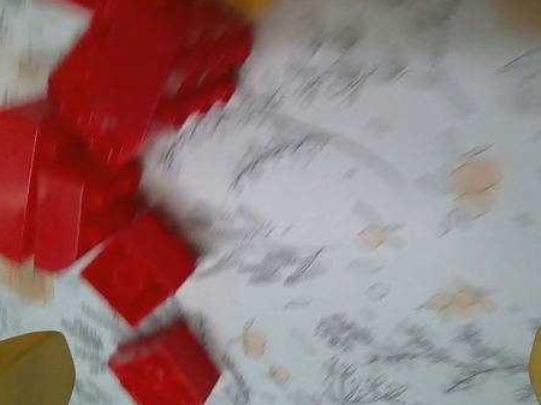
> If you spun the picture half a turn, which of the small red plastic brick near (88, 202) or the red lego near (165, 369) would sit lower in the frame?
The small red plastic brick.
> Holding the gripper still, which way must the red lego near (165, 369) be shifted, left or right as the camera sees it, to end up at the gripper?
Right.
